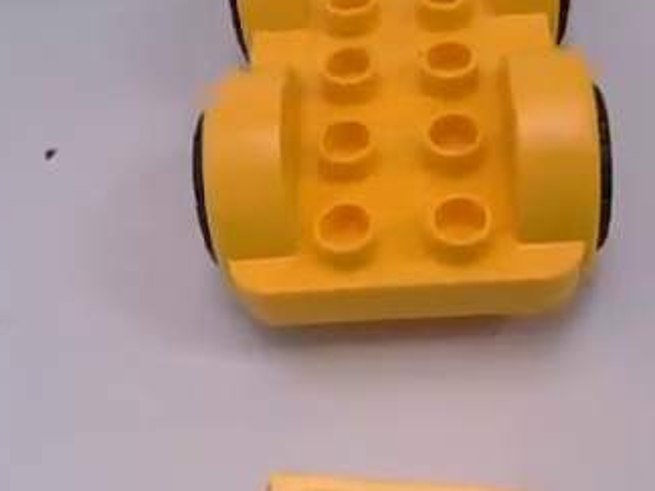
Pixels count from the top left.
Question: How far off is point [83, 423] from whoever took this picture?
Answer: 12.7 cm

Question: How far off is point [556, 237] from whoever took this picture?
Answer: 10.9 cm

Question: How far off is point [102, 388] from whoever took this picture?
Answer: 13.0 cm

Question: How far off is point [449, 296] from whoever took this picture?
Answer: 11.2 cm

Question: How far off is point [170, 382] from whoever took this picture?
Answer: 12.9 cm

